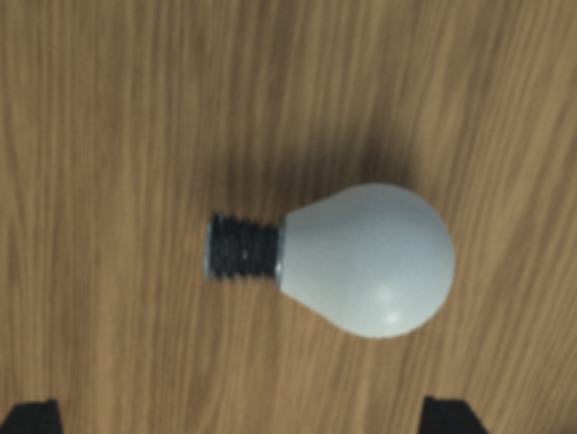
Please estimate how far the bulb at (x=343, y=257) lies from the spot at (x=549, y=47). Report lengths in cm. 9.6 centimeters.
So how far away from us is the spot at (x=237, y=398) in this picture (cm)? 29.6 centimeters.
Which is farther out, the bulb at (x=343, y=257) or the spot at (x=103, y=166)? The spot at (x=103, y=166).
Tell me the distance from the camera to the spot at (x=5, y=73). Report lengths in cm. 23.3 centimeters.
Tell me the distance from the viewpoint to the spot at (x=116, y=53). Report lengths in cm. 22.9 centimeters.
